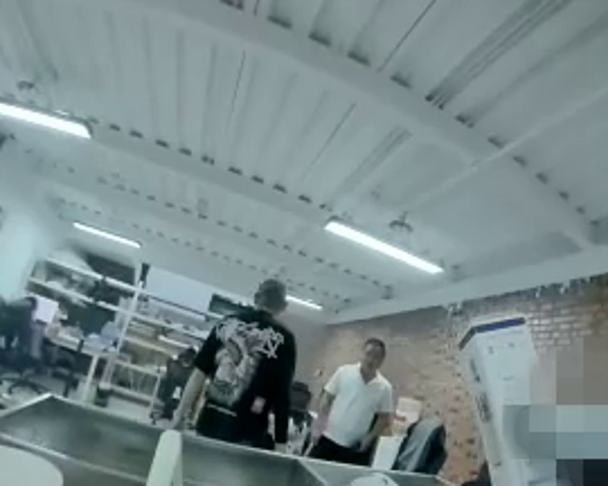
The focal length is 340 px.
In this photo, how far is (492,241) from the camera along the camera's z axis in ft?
9.80

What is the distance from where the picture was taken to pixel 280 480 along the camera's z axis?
0.47 m

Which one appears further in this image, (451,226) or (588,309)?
(451,226)

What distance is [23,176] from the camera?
12.519 feet

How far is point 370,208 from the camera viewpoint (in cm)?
319.7

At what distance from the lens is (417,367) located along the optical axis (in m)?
3.54

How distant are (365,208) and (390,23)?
1836 millimetres

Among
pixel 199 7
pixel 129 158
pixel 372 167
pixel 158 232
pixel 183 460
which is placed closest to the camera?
pixel 183 460

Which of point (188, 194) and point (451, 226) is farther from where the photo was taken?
point (188, 194)

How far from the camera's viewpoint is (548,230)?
251.7 centimetres

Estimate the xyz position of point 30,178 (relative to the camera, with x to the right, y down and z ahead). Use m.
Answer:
(-3.712, -1.007, 3.963)

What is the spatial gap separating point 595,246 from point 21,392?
5.95m

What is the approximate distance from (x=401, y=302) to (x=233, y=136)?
278.2 cm

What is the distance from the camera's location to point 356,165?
2.71 meters

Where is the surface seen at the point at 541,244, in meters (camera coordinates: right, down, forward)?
(2.110, -0.052, 2.696)

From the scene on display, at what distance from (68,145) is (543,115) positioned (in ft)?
14.30

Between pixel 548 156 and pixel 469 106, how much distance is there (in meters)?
0.65

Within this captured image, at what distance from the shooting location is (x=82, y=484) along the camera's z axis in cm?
22.5

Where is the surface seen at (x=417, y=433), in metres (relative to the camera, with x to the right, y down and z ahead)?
(0.776, 1.258, 1.984)

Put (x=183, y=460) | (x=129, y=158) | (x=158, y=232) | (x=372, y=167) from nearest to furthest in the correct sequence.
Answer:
(x=183, y=460) → (x=372, y=167) → (x=129, y=158) → (x=158, y=232)

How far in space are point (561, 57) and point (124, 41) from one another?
257.2 cm

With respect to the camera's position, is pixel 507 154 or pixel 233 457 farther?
pixel 507 154

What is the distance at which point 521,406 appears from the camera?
136 mm
